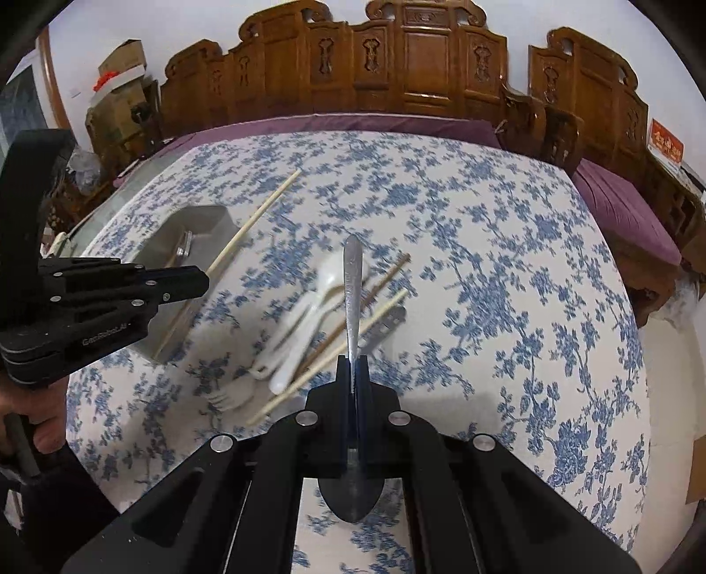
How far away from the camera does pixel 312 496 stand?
0.17m

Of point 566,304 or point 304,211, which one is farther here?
point 304,211

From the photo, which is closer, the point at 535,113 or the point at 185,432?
the point at 185,432

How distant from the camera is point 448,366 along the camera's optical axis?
0.22 m

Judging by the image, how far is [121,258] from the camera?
374mm

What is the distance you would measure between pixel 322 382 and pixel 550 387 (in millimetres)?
213

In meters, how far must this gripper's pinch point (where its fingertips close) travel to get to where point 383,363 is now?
0.11

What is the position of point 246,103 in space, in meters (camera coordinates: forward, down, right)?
(1.128, -1.065, -0.574)

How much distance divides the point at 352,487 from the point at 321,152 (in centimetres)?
56.0

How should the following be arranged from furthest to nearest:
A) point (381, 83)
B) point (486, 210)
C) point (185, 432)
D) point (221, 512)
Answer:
1. point (381, 83)
2. point (486, 210)
3. point (185, 432)
4. point (221, 512)

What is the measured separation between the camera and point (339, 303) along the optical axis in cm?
27.0

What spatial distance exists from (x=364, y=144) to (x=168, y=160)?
2.245 feet

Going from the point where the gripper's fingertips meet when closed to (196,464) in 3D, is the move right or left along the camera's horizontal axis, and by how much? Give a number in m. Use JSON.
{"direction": "left", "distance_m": 0.043}

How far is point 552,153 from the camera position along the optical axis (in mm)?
574

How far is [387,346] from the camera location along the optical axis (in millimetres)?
239

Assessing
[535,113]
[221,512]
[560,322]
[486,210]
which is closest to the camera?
[221,512]

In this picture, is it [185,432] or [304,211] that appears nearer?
[185,432]

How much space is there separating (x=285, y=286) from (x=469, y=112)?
113.0 centimetres

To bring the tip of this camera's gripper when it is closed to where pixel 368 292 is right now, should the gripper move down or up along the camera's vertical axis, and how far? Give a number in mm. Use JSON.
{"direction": "up", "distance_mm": 42}

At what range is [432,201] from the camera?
1.198 feet

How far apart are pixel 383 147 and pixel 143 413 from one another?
59.1 cm

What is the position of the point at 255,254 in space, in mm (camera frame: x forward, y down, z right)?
(328, -56, -122)

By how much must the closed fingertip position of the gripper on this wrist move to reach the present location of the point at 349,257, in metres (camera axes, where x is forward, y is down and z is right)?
(0.028, -0.060, -0.002)

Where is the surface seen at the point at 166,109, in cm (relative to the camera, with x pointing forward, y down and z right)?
(122.6, -133.1, -130.6)

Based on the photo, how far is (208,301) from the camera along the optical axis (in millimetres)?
289

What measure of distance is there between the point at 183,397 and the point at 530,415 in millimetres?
324

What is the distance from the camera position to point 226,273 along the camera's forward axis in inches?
12.38
